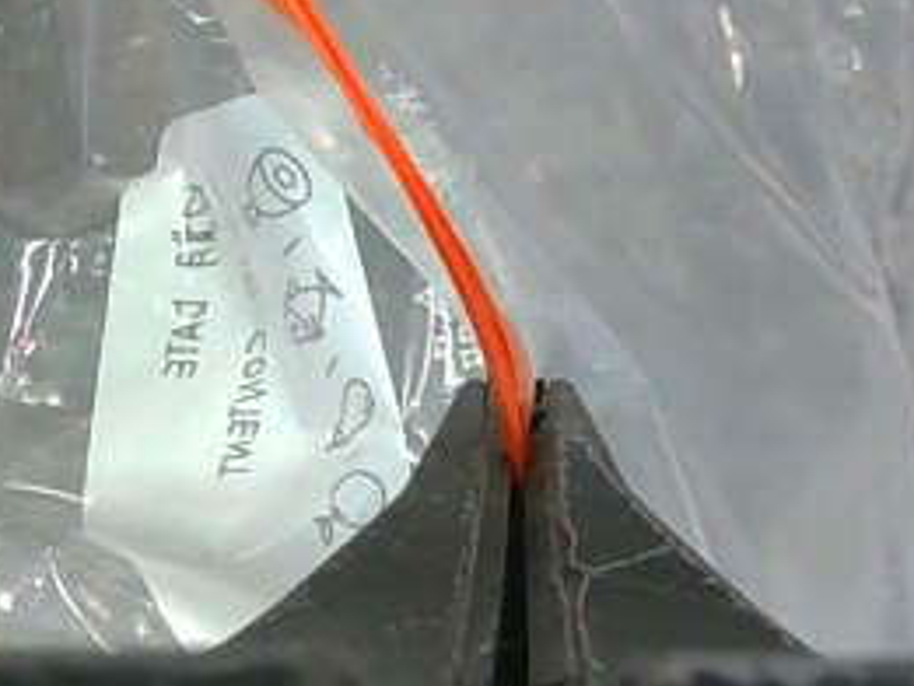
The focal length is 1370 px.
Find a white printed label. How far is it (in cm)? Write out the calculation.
Pixel: (204, 362)
Opposite edges: (94, 405), (378, 327)
Size in the image = sqrt((378 - 94)**2 + (405 - 327)**2) = 295 px
Real size ~ 6.3 cm
Depth = focal length * real size / size in the image = 1370 * 6.3 / 295 = 29.3 cm
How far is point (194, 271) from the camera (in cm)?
29.8
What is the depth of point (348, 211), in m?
0.305
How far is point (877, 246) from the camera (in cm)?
34.3
